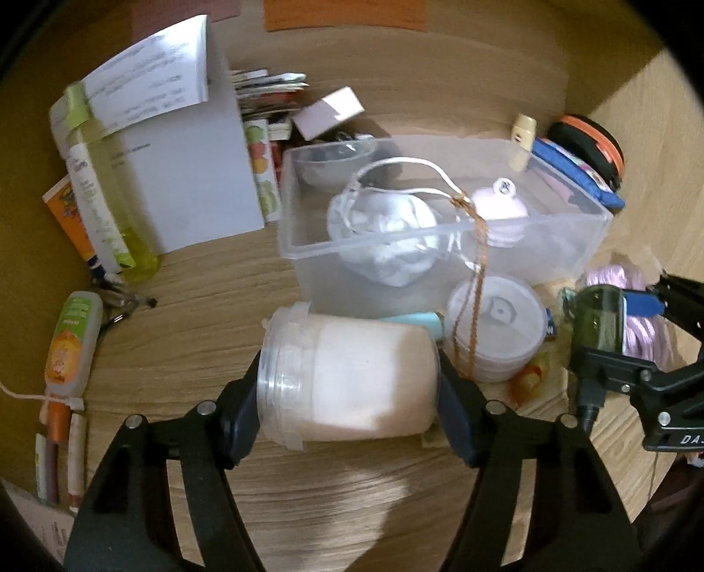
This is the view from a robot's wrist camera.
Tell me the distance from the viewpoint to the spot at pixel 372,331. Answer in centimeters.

10.1 centimeters

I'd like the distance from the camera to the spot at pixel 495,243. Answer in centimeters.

14.3 centimeters

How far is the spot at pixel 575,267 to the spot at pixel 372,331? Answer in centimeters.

22.0 centimeters

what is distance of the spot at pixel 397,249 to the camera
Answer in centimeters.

13.1 centimeters

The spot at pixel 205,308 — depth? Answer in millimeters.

191 millimeters

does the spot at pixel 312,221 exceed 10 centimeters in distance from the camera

yes

